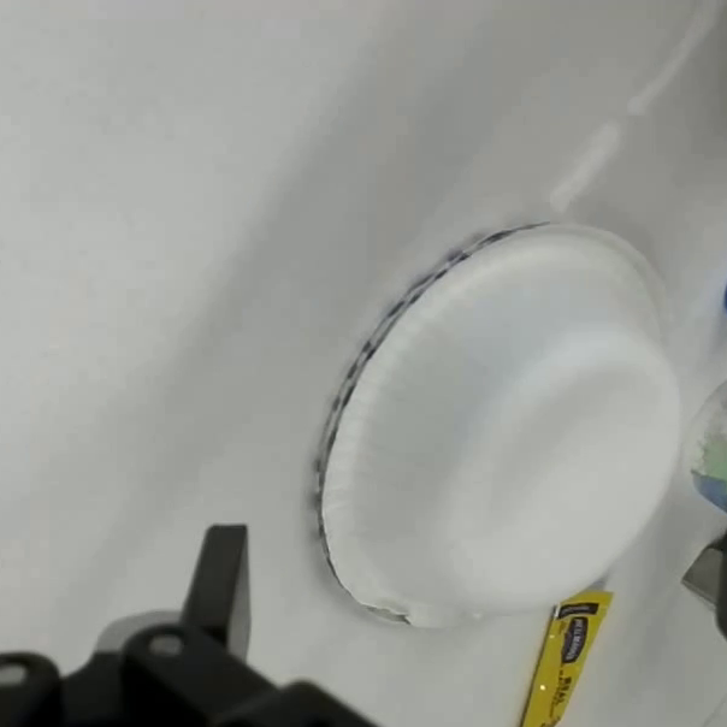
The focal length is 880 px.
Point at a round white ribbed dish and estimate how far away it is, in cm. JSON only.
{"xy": [497, 459], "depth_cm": 26.8}
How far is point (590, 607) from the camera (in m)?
0.425
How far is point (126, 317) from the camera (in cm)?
21.9
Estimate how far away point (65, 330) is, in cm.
21.2
